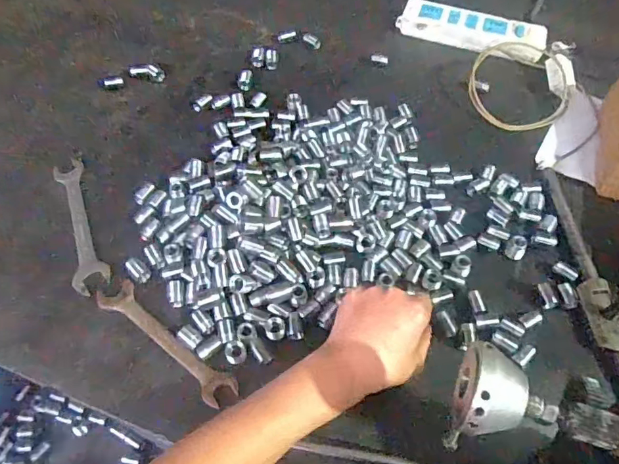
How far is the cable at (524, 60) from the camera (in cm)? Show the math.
Edges: (467, 87), (570, 87)
Actual size parallel to the image plane ≈ 13.8 cm
Size in pixels = 570 − 467 = 103 px
Focal length ≈ 480 px
Depth = focal length × actual size ÷ size in pixels = 480 × 13.8 ÷ 103 = 64.3 cm
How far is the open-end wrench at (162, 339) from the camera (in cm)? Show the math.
Edges: (98, 291), (220, 405)
Actual size parallel to the image plane ≈ 16.0 cm
Size in pixels = √((220 − 98)² + (405 − 291)²) = 167 px
Depth = focal length × actual size ÷ size in pixels = 480 × 16.0 ÷ 167 = 46.0 cm
